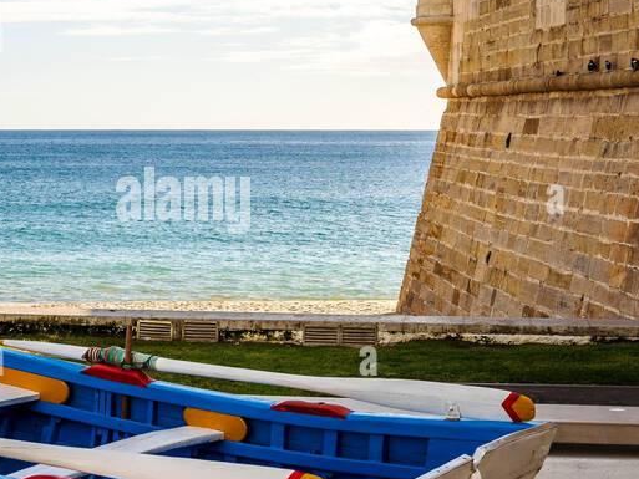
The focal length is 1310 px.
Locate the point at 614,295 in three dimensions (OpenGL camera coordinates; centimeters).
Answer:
(279, -54, -1281)

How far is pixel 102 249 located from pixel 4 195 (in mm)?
22588

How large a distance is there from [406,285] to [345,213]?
40.3 metres

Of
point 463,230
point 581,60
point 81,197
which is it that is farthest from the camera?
point 81,197

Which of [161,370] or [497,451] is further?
[161,370]

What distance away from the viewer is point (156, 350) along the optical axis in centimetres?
939

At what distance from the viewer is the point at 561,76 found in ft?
49.3

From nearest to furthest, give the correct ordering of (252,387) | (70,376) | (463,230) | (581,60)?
(70,376) → (252,387) → (581,60) → (463,230)

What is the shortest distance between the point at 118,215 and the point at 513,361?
48.6 metres

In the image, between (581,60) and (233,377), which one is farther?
(581,60)

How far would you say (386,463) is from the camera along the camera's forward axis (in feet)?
14.6

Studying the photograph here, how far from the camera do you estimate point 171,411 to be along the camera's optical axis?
491 centimetres

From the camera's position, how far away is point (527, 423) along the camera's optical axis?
4275 millimetres

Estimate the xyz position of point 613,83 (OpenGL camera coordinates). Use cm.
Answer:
(298, 159, -1376)

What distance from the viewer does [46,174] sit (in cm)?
7821

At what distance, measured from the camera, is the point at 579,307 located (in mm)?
13500

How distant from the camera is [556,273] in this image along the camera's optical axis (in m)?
14.3

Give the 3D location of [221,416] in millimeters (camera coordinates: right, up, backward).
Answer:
(-362, -650, -4784)

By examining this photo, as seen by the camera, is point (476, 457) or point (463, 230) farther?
point (463, 230)

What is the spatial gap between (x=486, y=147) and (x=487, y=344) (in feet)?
28.1

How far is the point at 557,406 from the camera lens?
6967 millimetres

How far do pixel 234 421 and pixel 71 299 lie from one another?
1032 inches

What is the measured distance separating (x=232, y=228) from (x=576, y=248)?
127 ft
